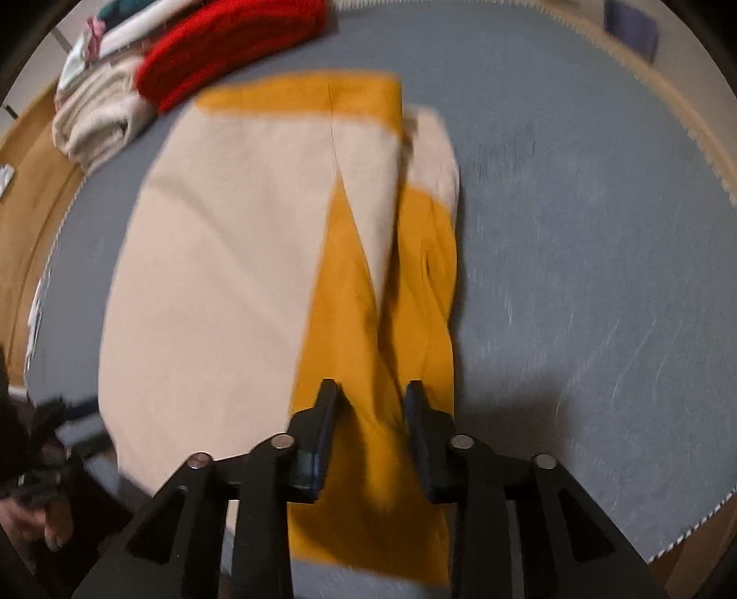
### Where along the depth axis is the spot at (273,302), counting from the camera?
14.6 cm

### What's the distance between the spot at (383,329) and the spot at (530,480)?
9.0 cm

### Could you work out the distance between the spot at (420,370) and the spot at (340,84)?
20.6 cm

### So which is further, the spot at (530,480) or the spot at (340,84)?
the spot at (340,84)

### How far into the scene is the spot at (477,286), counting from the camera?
19.8 cm

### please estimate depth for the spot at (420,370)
12.7 cm

